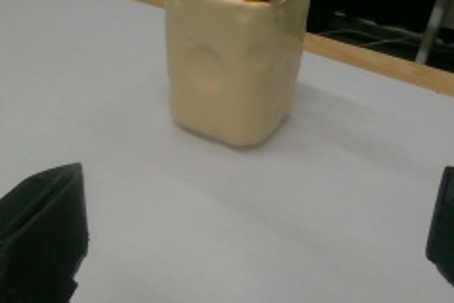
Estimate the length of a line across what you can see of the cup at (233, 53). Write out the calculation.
Actual size: about 9.8 cm
Edge pixels: (165, 43), (299, 63)
Size in pixels = sqrt((299 - 165)^2 + (63 - 43)^2) = 135 px
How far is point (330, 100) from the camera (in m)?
0.37
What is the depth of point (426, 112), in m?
0.36
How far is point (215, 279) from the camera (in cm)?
22.7
